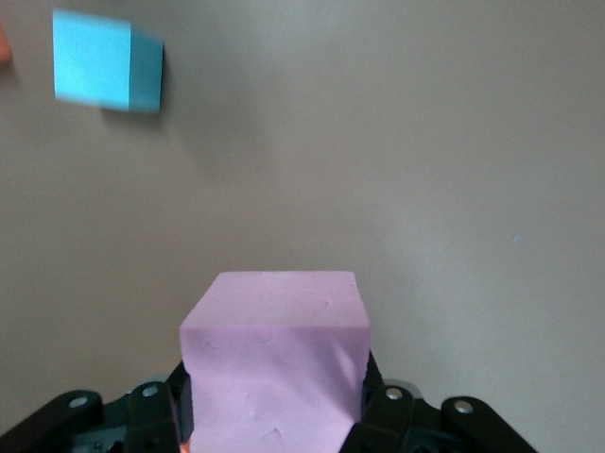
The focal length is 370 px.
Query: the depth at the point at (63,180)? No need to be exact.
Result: About 37 cm.
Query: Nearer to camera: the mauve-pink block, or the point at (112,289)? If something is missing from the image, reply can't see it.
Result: The mauve-pink block.
